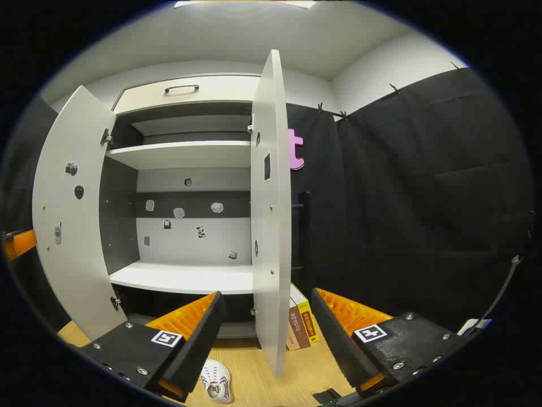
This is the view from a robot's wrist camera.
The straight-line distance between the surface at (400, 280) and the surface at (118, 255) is 121.6 centimetres.
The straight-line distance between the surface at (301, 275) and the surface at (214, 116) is 94.6 centimetres.
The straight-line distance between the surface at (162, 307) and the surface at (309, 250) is 78.2 centimetres.
